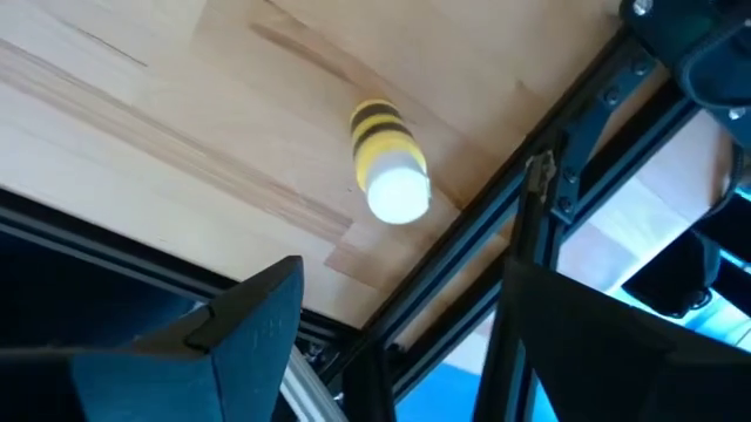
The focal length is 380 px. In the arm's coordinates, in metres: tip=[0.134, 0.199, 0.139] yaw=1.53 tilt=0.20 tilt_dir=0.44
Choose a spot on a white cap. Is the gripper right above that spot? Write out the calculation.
White cap: at (397, 182)
Where the gripper would land: (387, 188)
Offset right in the picture ~ 0.004 m
Offset up in the picture ~ 0.002 m
Picture right, in the arm's axes = (cos(yaw), sin(yaw)) = (cos(1.53), sin(1.53)) = (0.041, 0.999)
Picture up, in the arm's axes = (-sin(yaw), cos(yaw)) = (-0.999, 0.041)
Move = offset right * picture right + offset up * picture up = 0.004 * (0.041, 0.999) + 0.002 * (-0.999, 0.041) = (-0.002, 0.004) m
Target = tip + move = (0.134, 0.199) + (-0.002, 0.004) = (0.132, 0.203) m
Length of the move = sqrt((-0.002)**2 + 0.004**2) = 0.004 m
Lined up (within 0.02 m)? 0.004 < 0.02, so yes
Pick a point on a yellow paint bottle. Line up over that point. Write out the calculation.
Yellow paint bottle: at (390, 158)
Where the gripper would land: (387, 188)
Offset right in the picture ~ 0.002 m
Offset up in the picture ~ 0.008 m
Picture right, in the arm's axes = (cos(yaw), sin(yaw)) = (cos(1.53), sin(1.53)) = (0.041, 0.999)
Picture up, in the arm's axes = (-sin(yaw), cos(yaw)) = (-0.999, 0.041)
Move = offset right * picture right + offset up * picture up = 0.002 * (0.041, 0.999) + 0.008 * (-0.999, 0.041) = (-0.008, 0.002) m
Target = tip + move = (0.134, 0.199) + (-0.008, 0.002) = (0.126, 0.201) m
Length of the move = sqrt((-0.008)**2 + 0.002**2) = 0.008 m
Lined up already (within 0.02 m)? 0.008 < 0.02, so yes
